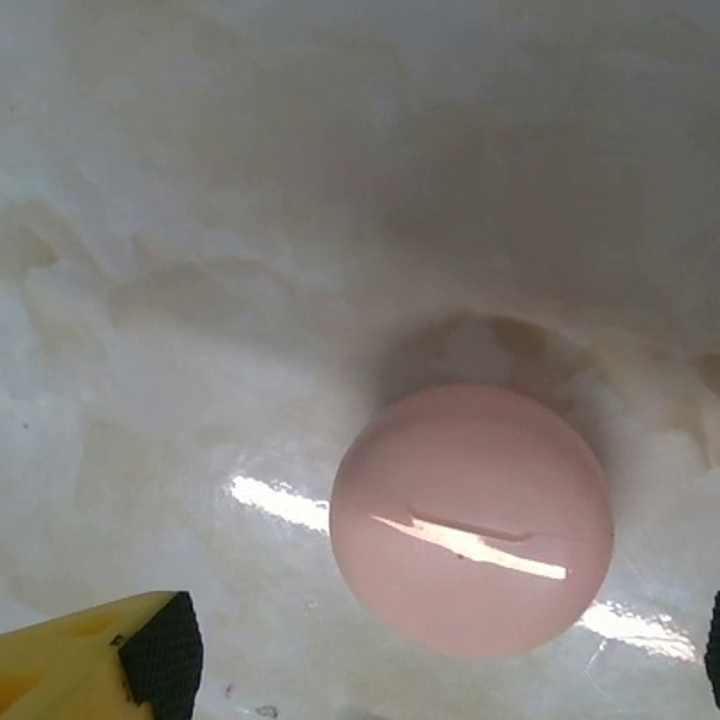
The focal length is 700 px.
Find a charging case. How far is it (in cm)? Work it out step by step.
Position in the image: (473, 517)
Endpoints: (329, 520), (612, 520)
Size in the image = 612 − 329 = 283 px
Actual size ≈ 4.8 cm
Distance from the camera = focal length × actual size / size in the image = 700 × 4.8 / 283 = 11.9 cm
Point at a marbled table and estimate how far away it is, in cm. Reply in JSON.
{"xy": [98, 144], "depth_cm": 12.7}
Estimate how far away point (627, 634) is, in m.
0.14
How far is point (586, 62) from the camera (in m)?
0.11
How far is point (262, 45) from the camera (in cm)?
11.8
